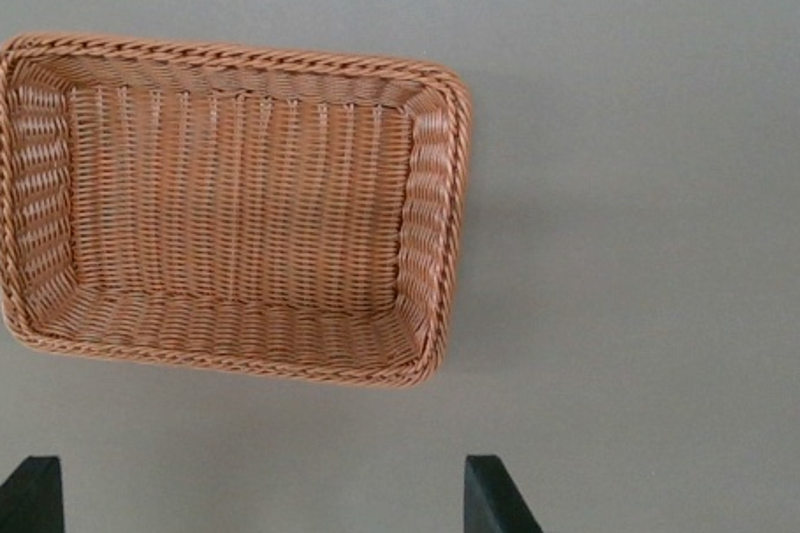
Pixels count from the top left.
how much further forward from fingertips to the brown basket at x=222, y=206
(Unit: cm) 39.4 centimeters.
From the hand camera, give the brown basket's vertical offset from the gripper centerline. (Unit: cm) Up: 3.3 centimeters.
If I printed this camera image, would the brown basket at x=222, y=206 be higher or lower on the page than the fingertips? Higher.
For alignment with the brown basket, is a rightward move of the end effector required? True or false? False.
